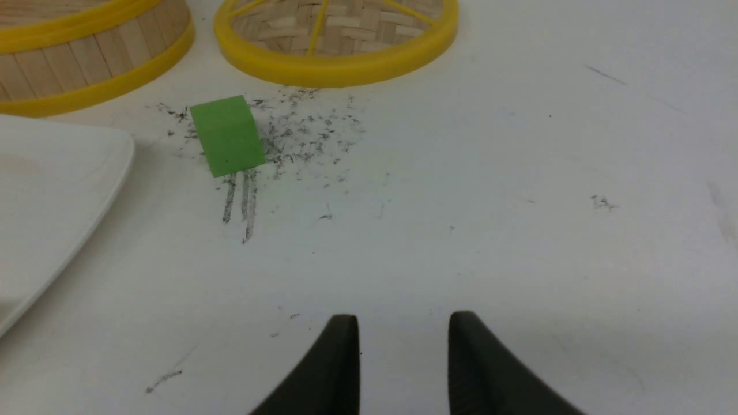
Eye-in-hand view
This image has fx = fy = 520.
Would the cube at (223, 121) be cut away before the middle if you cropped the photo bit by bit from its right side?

no

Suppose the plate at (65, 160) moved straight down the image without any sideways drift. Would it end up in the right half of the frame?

no

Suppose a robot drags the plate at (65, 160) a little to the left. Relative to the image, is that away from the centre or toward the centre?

away from the centre

